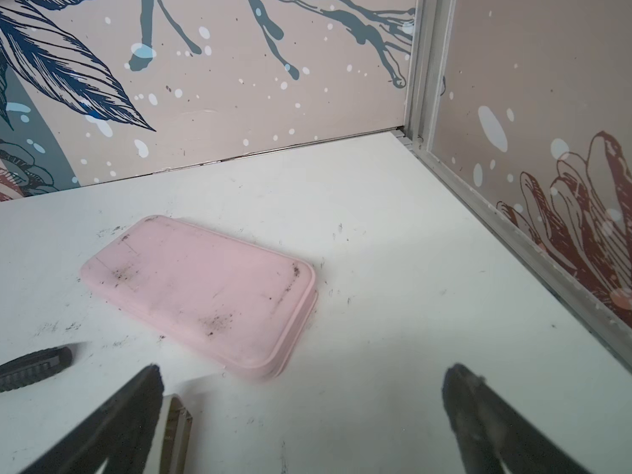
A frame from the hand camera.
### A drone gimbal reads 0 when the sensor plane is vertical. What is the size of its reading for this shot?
43 deg

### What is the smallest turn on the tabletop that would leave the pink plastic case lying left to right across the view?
25 deg

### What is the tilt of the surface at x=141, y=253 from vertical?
90 deg

